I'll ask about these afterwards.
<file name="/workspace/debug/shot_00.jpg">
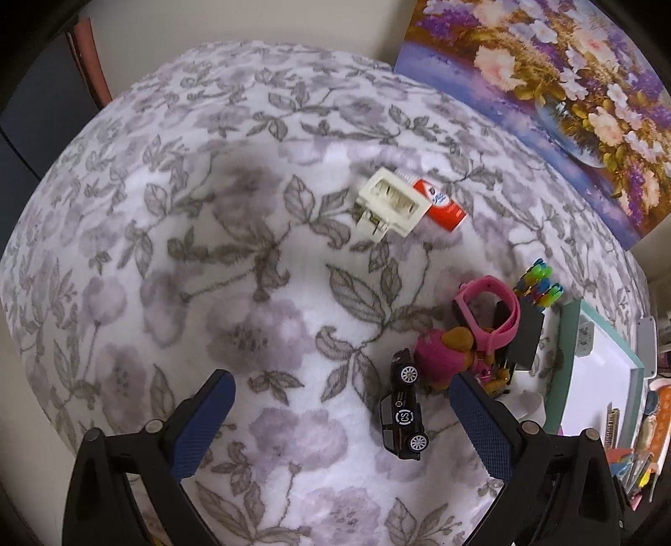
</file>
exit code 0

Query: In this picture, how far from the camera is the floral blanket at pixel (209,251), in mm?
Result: 180 mm
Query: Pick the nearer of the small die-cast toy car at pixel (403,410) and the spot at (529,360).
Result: The small die-cast toy car at pixel (403,410)
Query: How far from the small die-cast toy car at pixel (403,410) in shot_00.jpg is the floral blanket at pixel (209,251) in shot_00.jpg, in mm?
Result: 177 mm
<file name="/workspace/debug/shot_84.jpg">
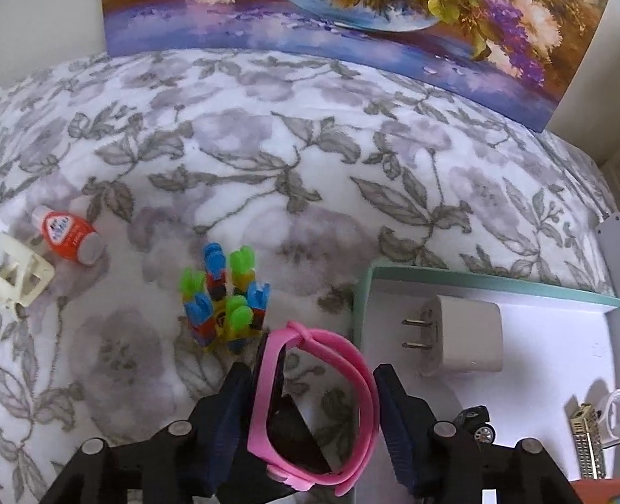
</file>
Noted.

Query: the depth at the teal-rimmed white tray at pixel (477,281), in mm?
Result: 156 mm
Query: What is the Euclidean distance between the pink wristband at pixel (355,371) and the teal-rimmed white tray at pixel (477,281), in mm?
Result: 98 mm
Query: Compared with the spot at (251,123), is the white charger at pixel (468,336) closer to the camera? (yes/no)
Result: Yes
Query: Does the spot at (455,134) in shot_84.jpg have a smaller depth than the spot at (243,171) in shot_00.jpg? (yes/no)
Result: No
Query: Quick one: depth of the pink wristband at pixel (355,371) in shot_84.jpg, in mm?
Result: 105 mm
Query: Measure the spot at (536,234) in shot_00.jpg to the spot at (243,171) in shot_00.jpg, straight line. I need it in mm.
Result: 319 mm
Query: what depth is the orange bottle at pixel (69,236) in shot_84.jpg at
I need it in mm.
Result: 143 mm
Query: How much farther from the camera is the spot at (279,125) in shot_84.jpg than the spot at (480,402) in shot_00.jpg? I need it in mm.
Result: 130 mm
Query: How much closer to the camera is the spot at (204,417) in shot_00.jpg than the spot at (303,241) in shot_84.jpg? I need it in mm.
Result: 102 mm
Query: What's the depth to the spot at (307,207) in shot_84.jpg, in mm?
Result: 185 mm
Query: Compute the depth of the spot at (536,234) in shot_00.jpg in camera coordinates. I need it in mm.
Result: 228 mm
